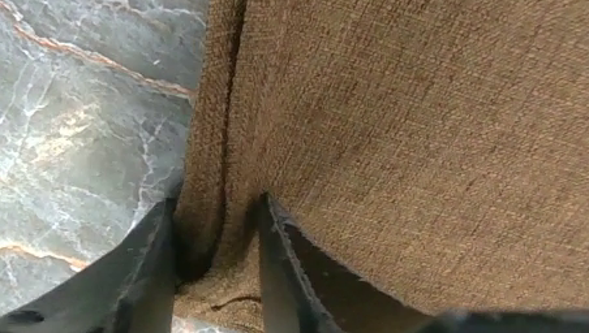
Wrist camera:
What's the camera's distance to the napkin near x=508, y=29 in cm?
13.7 centimetres.
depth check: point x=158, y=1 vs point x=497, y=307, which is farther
Point x=497, y=307.
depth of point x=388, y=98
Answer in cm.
14.1 centimetres.
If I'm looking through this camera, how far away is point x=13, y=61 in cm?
12.2 centimetres.
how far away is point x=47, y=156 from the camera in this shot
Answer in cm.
13.6 centimetres.
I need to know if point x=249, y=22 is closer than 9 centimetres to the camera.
No.
